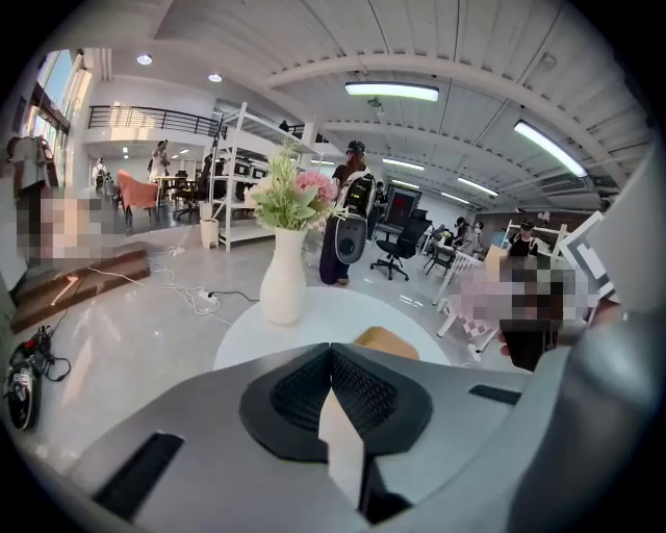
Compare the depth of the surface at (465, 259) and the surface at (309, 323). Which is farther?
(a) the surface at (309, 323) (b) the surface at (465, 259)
(b) the surface at (465, 259)
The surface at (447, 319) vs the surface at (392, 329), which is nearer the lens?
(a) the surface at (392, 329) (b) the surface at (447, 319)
(a) the surface at (392, 329)
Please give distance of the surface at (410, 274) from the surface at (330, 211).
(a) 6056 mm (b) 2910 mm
(b) 2910 mm
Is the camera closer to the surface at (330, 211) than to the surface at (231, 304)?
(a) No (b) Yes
(b) Yes
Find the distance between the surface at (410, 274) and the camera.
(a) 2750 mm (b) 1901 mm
(a) 2750 mm
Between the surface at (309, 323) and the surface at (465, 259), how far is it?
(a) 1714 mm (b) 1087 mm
(a) 1714 mm
